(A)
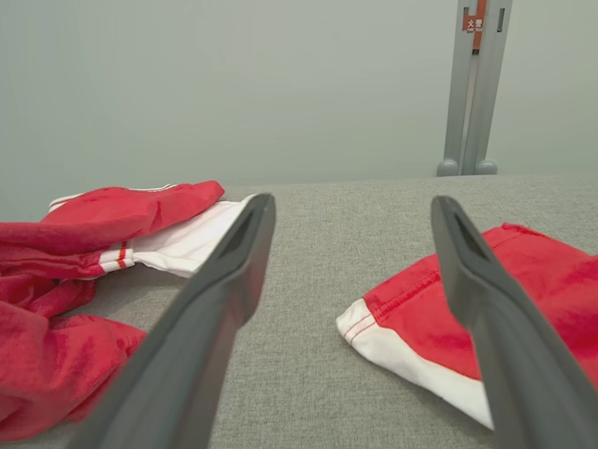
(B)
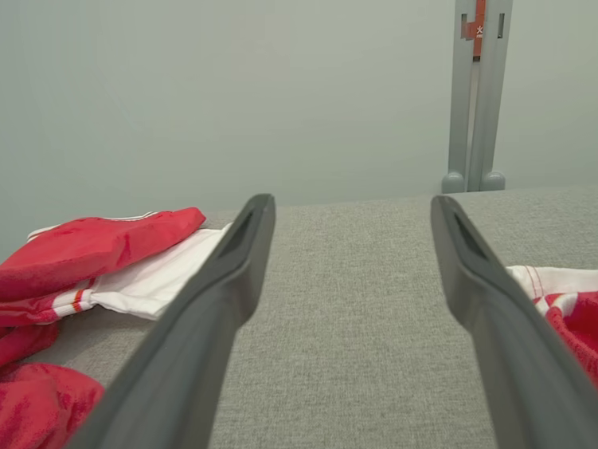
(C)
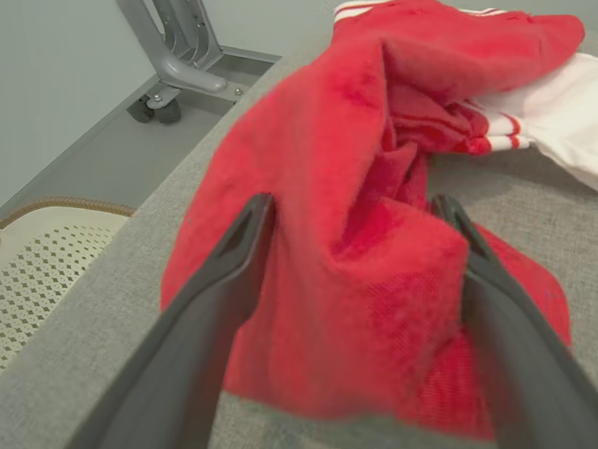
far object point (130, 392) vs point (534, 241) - Point (534, 241)
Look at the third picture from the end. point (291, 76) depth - 623 millimeters
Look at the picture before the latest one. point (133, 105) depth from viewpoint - 649 millimeters
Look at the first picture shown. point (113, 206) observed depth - 335 millimeters
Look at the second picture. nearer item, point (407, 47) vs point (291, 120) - Point (407, 47)
